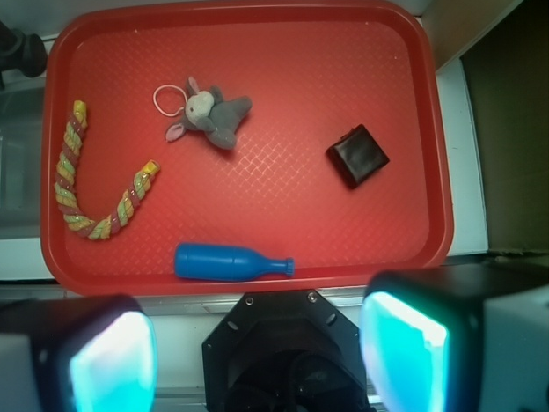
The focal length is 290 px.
(1) Say the depth of the surface at [482, 140]. [centimetres]
Solution: 32 centimetres
(2) please estimate depth for the surface at [74, 215]
[centimetres]
Solution: 27 centimetres
(3) Let me know whether the surface at [305, 249] is farther from the camera than 70 centimetres. Answer yes or no.
Solution: no
(4) For this image, determine the depth of the surface at [404, 167]. [centimetres]
Solution: 31 centimetres
(5) Range to the surface at [430, 166], in centimetres?
Solution: 31 centimetres
(6) Depth to the surface at [236, 80], please. [centimetres]
Solution: 31 centimetres
(7) camera to the surface at [227, 285] distance pls
[centimetres]
Solution: 27 centimetres
(8) Using depth, how far is the surface at [482, 140] from the surface at [430, 166], in centimetres?
Solution: 7 centimetres
